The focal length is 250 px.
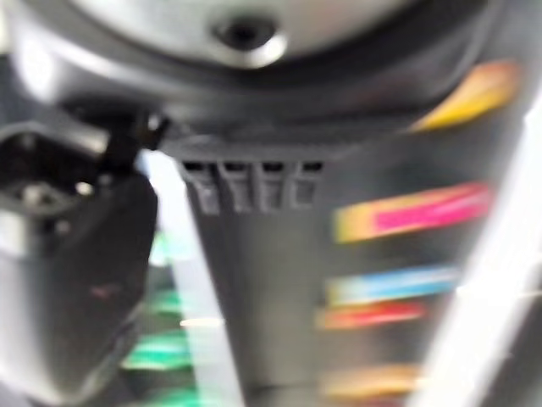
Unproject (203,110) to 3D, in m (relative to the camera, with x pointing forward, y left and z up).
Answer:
(0.050, 0.013, 0.020)

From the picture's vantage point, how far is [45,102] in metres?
0.05

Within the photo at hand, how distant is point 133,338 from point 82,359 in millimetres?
24

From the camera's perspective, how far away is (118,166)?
0.06 m

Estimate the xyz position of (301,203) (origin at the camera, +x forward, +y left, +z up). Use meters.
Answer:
(0.122, -0.015, 0.004)

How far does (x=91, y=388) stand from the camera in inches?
2.94

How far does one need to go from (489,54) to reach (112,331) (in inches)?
22.72

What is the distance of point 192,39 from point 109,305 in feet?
0.22

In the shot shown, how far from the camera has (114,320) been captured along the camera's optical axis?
72 millimetres

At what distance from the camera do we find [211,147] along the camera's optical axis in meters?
0.06

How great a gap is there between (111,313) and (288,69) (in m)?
0.07

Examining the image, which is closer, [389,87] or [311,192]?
[389,87]

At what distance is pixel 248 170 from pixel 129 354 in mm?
80

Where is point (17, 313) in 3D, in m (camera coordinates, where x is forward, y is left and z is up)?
(0.051, 0.051, -0.020)

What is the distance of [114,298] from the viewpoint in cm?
6.9

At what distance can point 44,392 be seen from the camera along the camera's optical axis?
6.1cm

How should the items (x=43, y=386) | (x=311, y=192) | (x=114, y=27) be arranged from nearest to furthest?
1. (x=114, y=27)
2. (x=43, y=386)
3. (x=311, y=192)

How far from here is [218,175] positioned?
10.0 cm

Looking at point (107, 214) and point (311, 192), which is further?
point (311, 192)

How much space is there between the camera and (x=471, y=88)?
0.38 metres

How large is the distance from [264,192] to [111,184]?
6.0 cm

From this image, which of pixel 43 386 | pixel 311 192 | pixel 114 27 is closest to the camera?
pixel 114 27
